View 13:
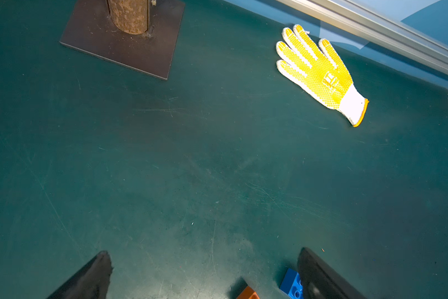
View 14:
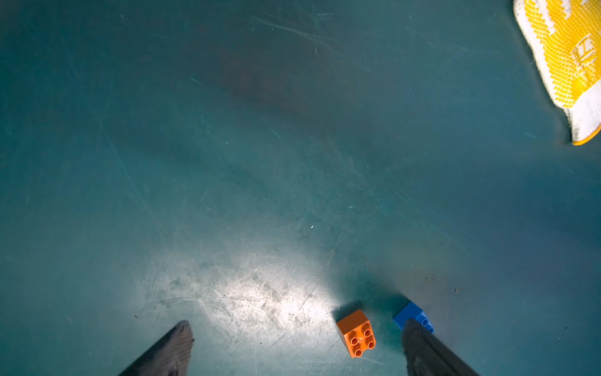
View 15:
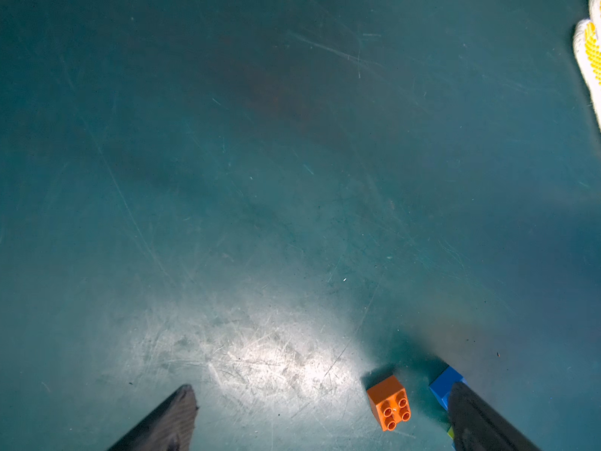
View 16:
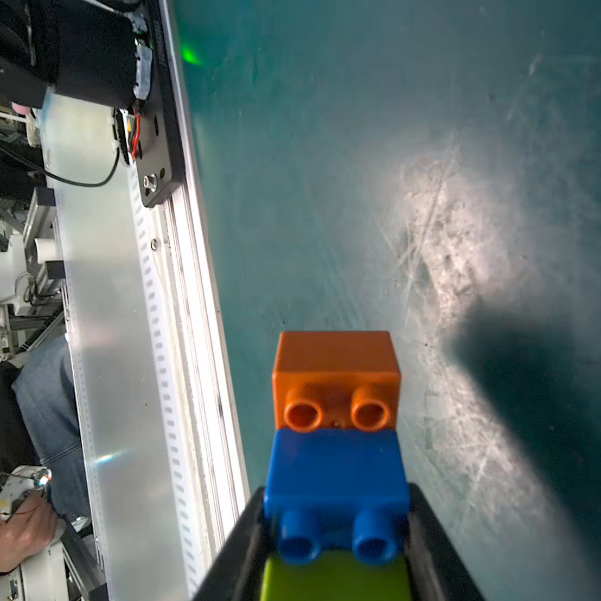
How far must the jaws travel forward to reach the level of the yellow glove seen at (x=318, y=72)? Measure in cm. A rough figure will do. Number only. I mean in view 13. 32
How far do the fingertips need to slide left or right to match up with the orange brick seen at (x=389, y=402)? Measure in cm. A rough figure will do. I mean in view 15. 6 right
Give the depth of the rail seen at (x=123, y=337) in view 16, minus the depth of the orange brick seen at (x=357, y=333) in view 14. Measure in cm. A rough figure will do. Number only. 18
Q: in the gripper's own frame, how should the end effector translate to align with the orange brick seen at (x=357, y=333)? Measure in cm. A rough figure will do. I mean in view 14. 6 right and 13 down
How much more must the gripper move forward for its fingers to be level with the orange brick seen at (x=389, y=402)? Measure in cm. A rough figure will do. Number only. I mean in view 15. 8
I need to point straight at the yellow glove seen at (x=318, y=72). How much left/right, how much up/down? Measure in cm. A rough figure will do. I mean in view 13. 23 right and 4 up
